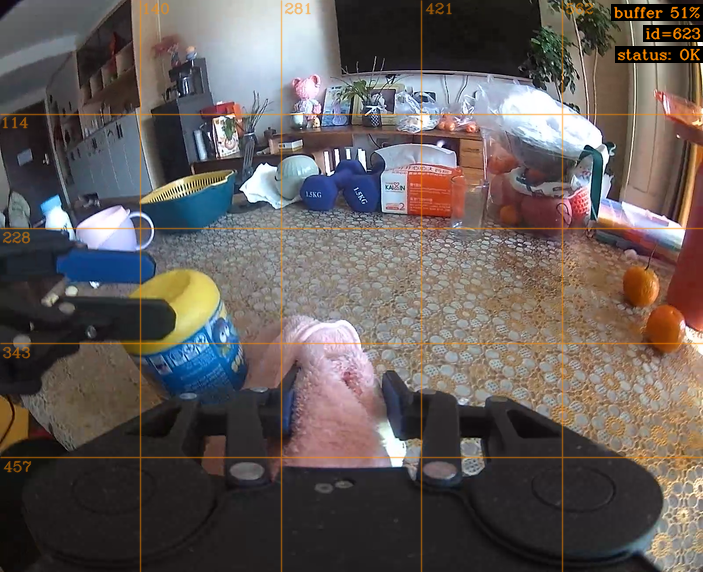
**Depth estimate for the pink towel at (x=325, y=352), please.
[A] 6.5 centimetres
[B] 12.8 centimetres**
[B] 12.8 centimetres

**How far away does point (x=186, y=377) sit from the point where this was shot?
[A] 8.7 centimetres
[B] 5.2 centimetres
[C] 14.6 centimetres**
[C] 14.6 centimetres

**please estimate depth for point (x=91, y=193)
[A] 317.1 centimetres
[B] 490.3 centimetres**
[A] 317.1 centimetres

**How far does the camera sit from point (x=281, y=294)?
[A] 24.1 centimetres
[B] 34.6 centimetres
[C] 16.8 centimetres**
[B] 34.6 centimetres

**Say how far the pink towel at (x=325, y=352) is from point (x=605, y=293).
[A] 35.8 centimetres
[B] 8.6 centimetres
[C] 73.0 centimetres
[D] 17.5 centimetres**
[A] 35.8 centimetres

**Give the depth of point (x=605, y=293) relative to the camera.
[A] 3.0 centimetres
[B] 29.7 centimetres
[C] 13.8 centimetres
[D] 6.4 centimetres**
[B] 29.7 centimetres

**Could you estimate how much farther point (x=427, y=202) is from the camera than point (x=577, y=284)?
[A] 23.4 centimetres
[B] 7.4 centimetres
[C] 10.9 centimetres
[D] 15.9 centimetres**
[D] 15.9 centimetres

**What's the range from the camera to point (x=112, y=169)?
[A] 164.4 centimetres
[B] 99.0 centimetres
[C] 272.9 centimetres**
[C] 272.9 centimetres

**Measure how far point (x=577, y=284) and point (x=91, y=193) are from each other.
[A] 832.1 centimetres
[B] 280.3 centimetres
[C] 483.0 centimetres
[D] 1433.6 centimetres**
[C] 483.0 centimetres

